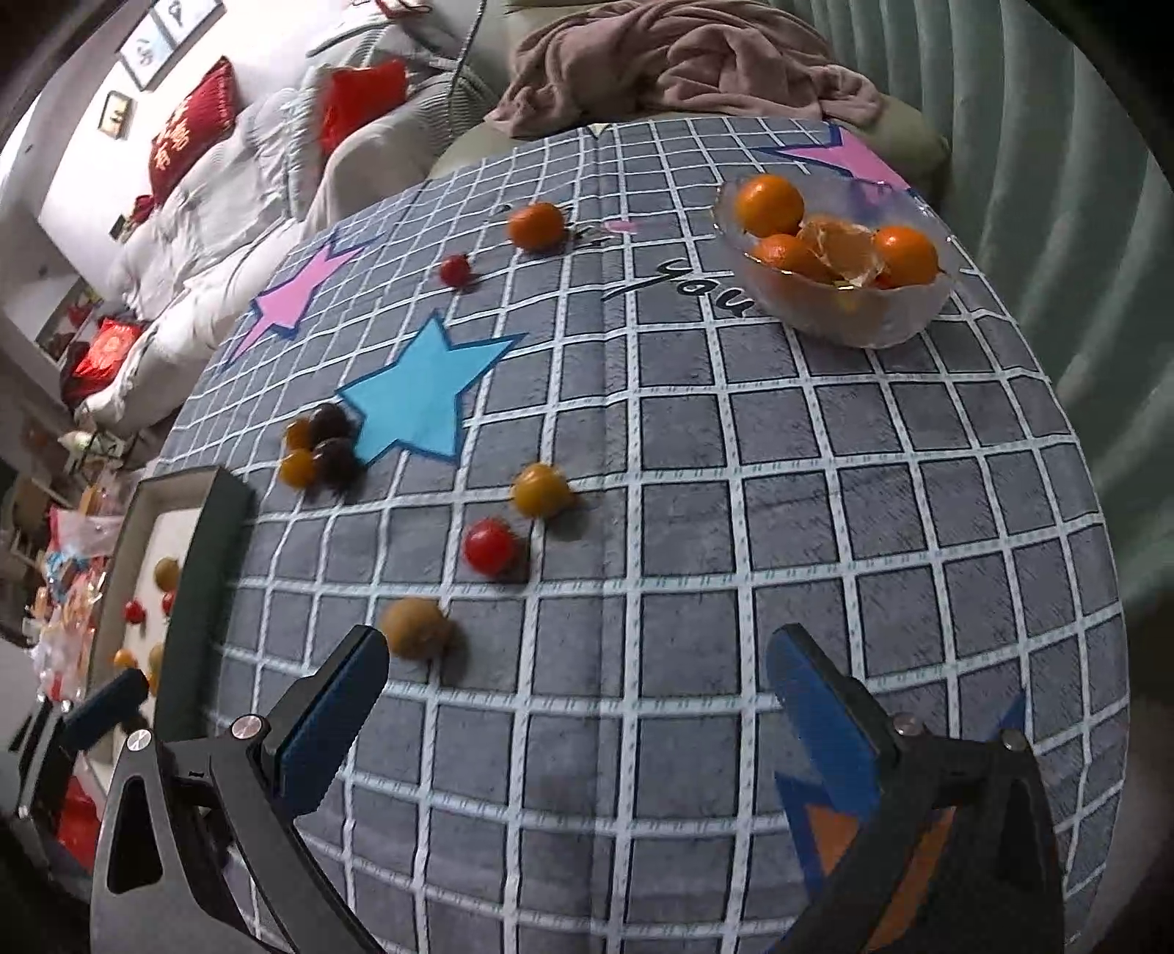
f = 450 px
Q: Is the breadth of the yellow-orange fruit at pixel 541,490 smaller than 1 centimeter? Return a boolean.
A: False
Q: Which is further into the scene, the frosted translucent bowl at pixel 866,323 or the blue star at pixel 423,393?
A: The blue star.
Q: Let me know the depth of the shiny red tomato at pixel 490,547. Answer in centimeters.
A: 16.5 centimeters.
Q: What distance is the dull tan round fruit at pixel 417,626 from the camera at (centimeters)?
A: 15.3 centimeters.
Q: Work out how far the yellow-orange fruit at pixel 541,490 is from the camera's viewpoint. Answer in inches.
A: 6.6 inches.
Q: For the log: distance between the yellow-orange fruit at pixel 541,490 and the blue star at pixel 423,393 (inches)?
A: 4.6 inches.
